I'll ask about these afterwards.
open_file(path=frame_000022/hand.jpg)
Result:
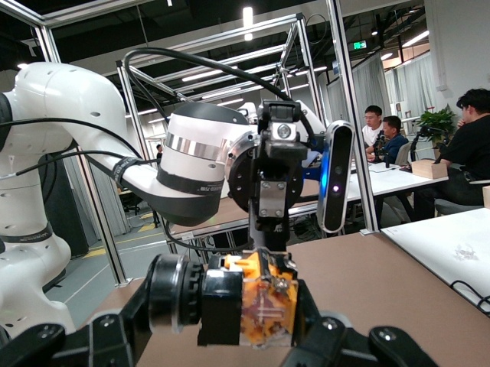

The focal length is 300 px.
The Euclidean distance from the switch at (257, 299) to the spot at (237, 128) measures 24.7 centimetres.
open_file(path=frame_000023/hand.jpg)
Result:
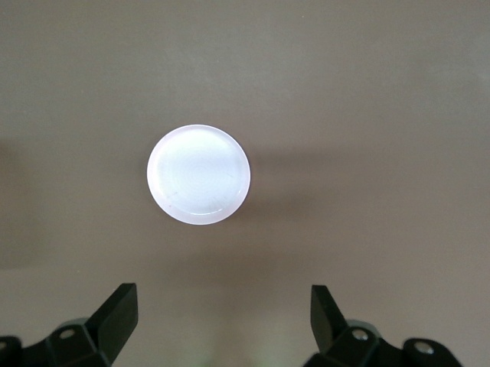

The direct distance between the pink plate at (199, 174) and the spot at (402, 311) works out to 51.8 centimetres.
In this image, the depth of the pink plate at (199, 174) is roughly 54.8 centimetres.
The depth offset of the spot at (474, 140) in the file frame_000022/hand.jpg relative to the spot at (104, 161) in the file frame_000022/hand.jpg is 169.2 centimetres.
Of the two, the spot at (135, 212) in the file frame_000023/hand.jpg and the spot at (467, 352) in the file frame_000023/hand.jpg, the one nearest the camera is the spot at (135, 212) in the file frame_000023/hand.jpg.
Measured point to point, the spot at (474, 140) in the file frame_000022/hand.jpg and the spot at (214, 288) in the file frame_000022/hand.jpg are 261.3 centimetres apart.
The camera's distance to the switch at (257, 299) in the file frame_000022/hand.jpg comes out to 12.8 centimetres.
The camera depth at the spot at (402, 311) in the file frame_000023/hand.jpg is 62.9 centimetres.
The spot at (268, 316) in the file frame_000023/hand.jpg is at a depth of 62.3 centimetres.
